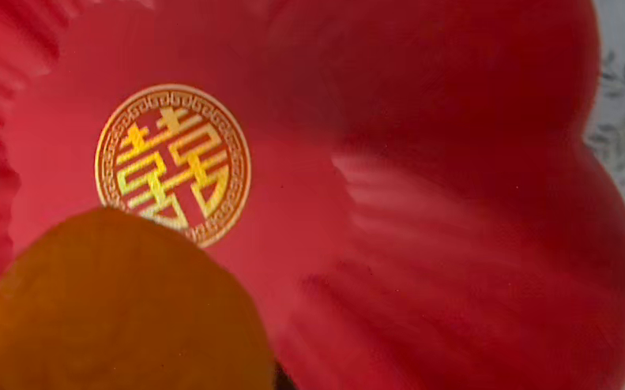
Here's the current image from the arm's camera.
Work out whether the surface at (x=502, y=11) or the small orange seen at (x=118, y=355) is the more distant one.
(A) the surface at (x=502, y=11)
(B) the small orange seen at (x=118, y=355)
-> A
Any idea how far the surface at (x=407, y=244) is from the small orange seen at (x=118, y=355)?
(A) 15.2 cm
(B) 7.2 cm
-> A
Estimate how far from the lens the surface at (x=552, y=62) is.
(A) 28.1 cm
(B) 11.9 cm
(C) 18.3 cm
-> C
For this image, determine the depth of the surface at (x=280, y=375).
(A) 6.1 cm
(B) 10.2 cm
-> B
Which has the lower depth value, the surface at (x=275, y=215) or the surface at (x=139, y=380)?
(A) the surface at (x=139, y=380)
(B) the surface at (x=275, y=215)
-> A
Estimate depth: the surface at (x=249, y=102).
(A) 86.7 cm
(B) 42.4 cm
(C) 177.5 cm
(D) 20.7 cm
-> D
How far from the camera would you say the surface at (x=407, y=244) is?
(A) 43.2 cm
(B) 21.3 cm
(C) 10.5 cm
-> B
